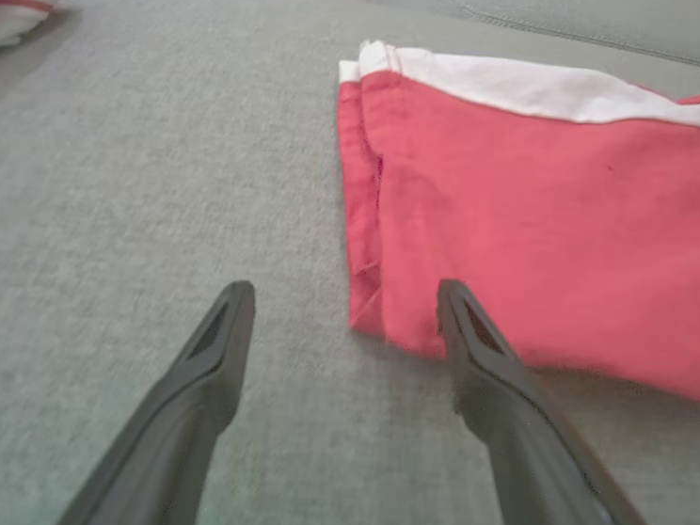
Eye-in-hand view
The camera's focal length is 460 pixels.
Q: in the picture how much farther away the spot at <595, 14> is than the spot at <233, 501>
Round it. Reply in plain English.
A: About 0.42 meters.
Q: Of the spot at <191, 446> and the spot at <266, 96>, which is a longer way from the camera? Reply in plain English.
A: The spot at <266, 96> is the farther one.
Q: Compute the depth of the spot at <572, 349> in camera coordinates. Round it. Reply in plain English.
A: Estimated at 0.12 meters.
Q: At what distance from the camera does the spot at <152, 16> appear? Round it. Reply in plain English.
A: It's roughly 0.24 meters from the lens.
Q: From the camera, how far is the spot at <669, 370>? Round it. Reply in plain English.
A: The depth is 0.12 meters.
